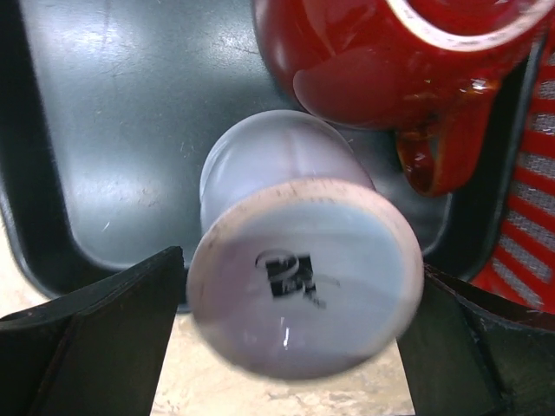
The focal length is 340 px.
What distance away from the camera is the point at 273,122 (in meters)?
0.158

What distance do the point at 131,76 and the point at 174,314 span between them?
4.34 inches

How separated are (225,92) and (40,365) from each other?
135 mm

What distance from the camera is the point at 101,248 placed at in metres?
0.184

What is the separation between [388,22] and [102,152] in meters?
0.143

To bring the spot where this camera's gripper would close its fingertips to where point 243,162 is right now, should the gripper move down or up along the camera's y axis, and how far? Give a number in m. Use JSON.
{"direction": "up", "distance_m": 0.036}

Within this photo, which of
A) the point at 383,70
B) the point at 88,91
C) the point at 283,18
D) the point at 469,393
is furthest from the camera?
the point at 88,91

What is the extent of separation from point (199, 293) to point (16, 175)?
12.2 centimetres

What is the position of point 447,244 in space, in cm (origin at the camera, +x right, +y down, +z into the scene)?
(9.5, 1.8, 19.8)

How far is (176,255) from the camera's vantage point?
0.450ft

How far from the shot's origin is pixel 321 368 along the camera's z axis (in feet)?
0.340

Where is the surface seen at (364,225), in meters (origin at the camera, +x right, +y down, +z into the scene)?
(0.021, 0.003, 0.087)

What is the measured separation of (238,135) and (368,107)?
6.5 cm

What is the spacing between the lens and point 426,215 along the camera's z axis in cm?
19.6

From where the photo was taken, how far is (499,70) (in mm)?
100

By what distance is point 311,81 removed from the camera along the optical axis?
0.433 feet

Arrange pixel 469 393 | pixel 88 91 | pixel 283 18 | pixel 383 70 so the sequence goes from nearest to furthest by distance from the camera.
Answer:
pixel 469 393 → pixel 383 70 → pixel 283 18 → pixel 88 91

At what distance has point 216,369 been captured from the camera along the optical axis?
0.222 m

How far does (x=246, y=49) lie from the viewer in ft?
0.522

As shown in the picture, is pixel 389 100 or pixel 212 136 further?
pixel 212 136

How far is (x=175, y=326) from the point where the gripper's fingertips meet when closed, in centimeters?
10.1

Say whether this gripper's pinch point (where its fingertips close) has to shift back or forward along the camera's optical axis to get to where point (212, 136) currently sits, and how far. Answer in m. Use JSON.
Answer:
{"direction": "forward", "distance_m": 0.021}

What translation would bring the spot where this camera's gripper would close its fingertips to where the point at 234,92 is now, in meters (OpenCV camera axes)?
(-0.023, -0.077, 0.015)

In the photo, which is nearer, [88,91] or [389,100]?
[389,100]

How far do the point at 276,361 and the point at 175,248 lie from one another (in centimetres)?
6.5

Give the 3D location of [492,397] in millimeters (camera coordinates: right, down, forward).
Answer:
(43, 38, 70)

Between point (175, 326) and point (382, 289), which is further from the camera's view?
point (175, 326)
